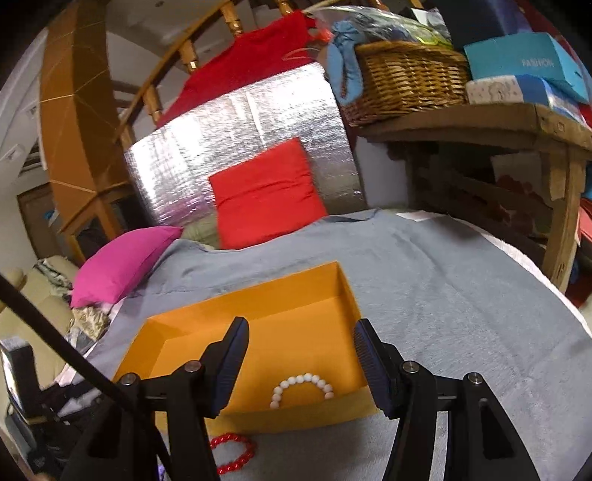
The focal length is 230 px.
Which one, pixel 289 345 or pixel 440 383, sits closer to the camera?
pixel 440 383

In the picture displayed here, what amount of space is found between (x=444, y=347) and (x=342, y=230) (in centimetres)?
40.4

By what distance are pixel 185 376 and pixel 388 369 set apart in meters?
0.074

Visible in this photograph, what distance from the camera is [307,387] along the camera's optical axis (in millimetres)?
207

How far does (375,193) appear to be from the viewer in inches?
38.50

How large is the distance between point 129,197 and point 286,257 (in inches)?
36.22

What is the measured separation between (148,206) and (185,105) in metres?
0.512

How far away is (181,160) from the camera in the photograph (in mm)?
890

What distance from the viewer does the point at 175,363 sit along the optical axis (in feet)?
0.992

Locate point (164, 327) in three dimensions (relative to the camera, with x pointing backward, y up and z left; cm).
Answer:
(-35.8, -15.7, 24.7)

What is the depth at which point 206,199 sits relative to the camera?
97.3 centimetres

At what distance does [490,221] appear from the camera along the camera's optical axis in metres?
0.548

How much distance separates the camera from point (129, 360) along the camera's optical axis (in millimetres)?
265

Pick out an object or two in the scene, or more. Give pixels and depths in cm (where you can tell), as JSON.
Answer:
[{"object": "silver quilted foil panel", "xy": [239, 147], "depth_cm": 88.6}, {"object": "woven wicker basket", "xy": [404, 79], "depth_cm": 42.0}, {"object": "square red cushion", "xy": [267, 196], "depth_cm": 81.3}, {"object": "grey fabric cover", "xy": [427, 297], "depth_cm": 26.8}, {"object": "rough wooden shelf", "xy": [483, 128]}]

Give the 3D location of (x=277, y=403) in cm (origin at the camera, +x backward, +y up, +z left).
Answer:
(-19.4, -16.7, 2.0)

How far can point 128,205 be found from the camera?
91.2cm

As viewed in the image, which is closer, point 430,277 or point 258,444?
point 258,444

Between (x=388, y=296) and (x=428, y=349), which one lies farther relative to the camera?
(x=388, y=296)
